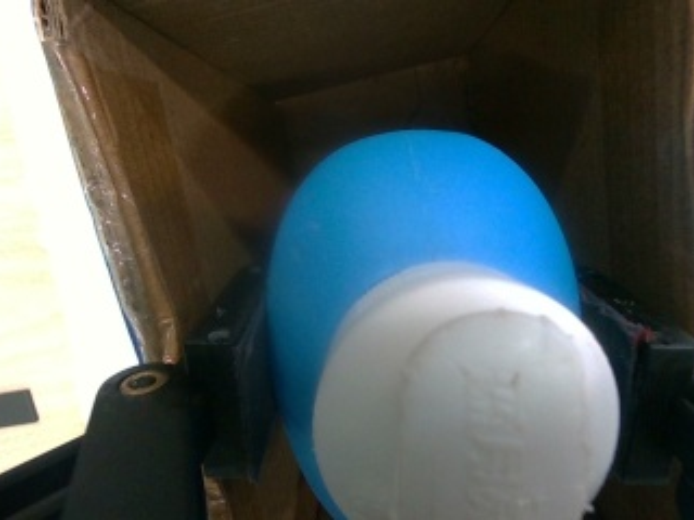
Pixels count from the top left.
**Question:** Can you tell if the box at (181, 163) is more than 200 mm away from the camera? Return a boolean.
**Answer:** false

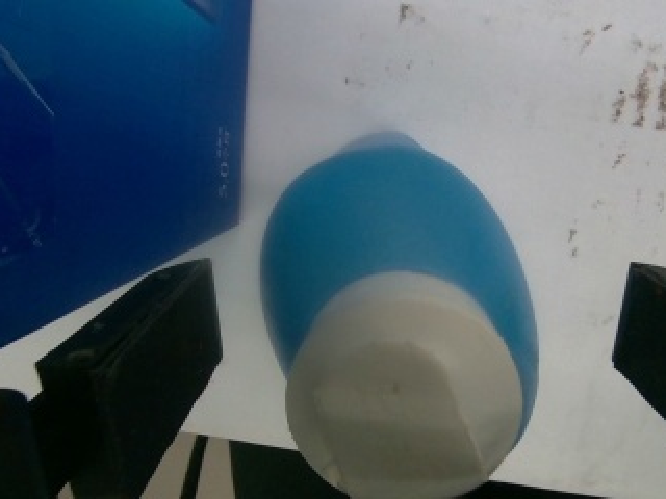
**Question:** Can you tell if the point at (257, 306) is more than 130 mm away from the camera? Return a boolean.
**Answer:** true

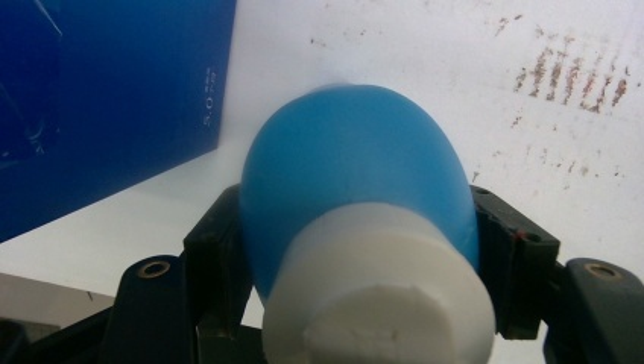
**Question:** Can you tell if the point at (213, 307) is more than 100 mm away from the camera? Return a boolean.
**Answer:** false

